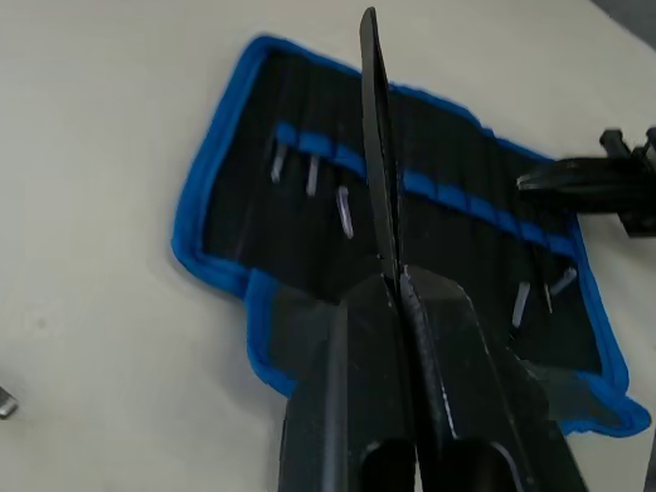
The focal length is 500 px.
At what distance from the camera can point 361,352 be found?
6.7 centimetres

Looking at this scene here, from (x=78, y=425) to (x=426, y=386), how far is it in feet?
0.46

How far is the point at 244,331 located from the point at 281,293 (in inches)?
1.00

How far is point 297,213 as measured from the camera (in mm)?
249

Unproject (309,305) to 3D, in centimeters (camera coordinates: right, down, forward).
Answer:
(-0.8, 2.6, 22.0)

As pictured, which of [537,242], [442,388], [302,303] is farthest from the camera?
[537,242]

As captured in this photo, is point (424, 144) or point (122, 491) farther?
point (424, 144)

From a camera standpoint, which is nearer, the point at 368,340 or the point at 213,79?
the point at 368,340

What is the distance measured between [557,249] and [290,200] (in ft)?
0.58

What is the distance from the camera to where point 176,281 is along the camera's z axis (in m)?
0.20

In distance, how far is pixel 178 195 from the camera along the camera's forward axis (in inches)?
8.91

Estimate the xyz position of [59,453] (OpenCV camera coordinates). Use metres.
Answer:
(-0.082, 0.064, 0.155)

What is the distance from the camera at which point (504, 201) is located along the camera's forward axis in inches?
12.41

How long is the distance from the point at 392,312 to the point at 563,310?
0.25 meters

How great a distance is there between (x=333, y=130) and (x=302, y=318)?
0.420 ft

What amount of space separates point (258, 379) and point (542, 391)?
141 millimetres

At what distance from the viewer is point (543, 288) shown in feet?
0.94

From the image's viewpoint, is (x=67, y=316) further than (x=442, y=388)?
Yes

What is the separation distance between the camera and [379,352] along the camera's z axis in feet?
0.22

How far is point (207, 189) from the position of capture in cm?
23.6

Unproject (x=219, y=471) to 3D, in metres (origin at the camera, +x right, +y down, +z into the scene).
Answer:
(-0.036, 0.076, 0.169)

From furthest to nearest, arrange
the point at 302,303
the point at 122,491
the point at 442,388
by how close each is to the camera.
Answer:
1. the point at 302,303
2. the point at 122,491
3. the point at 442,388

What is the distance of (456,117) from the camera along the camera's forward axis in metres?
0.35
